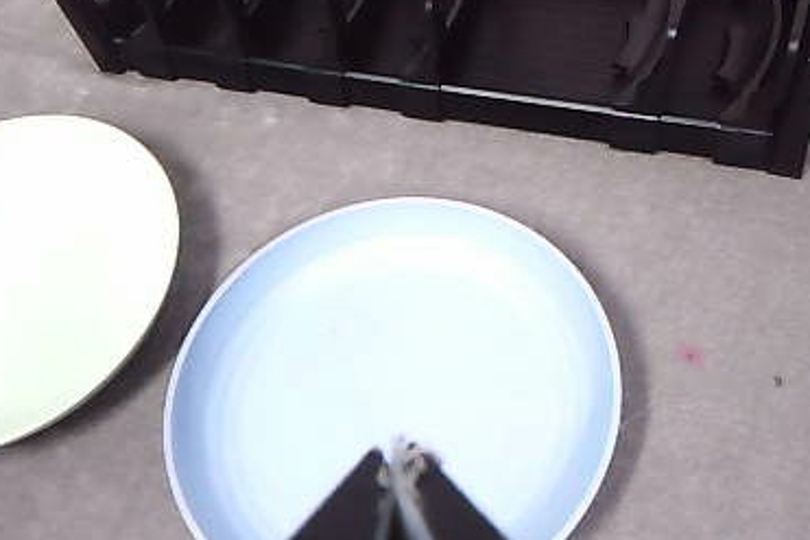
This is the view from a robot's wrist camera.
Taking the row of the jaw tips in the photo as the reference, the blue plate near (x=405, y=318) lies above it.
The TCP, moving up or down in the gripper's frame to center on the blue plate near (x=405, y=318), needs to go 11.4 cm down.
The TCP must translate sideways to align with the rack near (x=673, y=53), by 13.8 cm to the right.
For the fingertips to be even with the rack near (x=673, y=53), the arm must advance 39.7 cm.
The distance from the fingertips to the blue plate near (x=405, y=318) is 33.5 cm.
